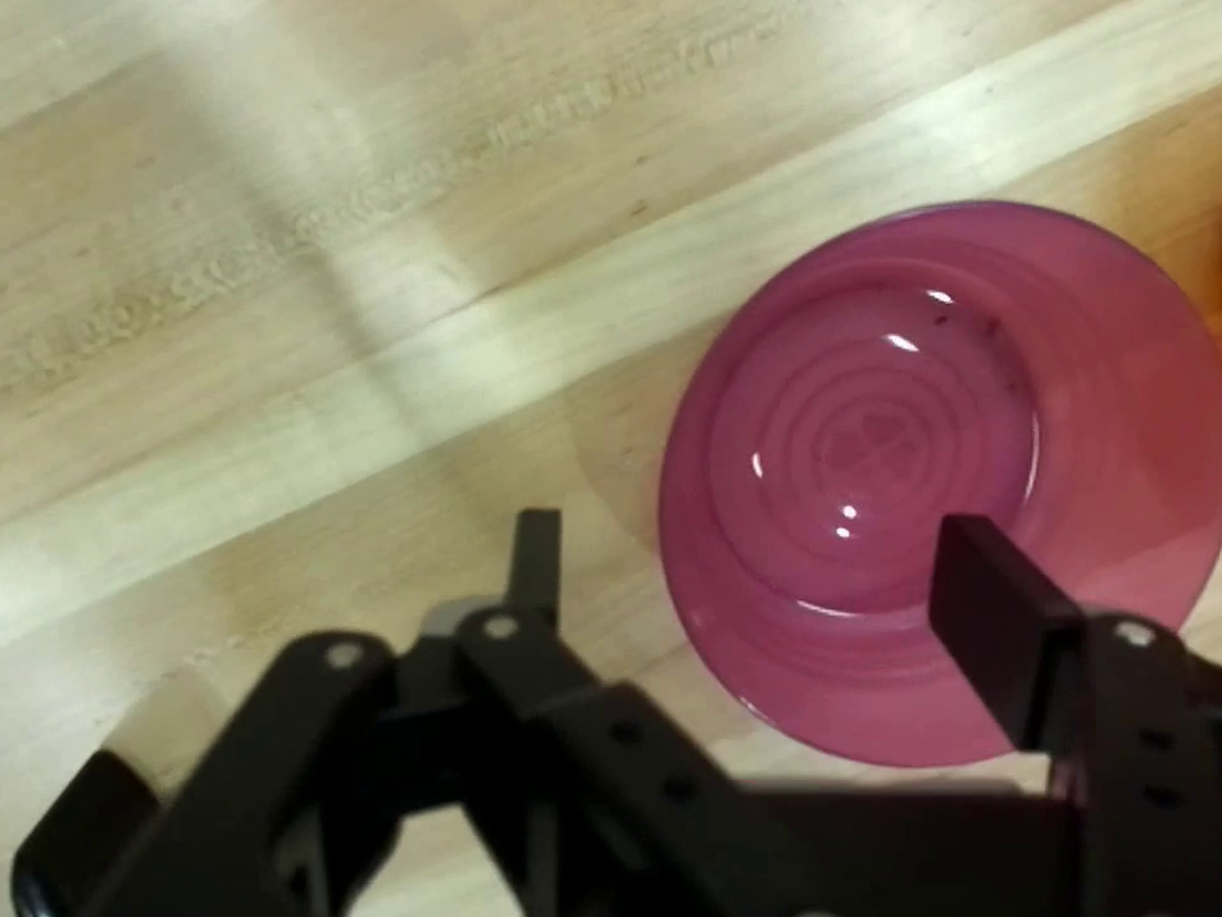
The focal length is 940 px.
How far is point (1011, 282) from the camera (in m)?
0.218
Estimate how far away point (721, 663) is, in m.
0.229
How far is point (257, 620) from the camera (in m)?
0.241
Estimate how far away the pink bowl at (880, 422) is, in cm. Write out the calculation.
Real size ~ 14.3 cm
Opposite edges: (697, 655), (1187, 299)
Size in the image = sqrt((1187 - 697)**2 + (655 - 299)**2) = 606 px
Distance = focal length * real size / size in the image = 940 * 14.3 / 606 = 22.2 cm
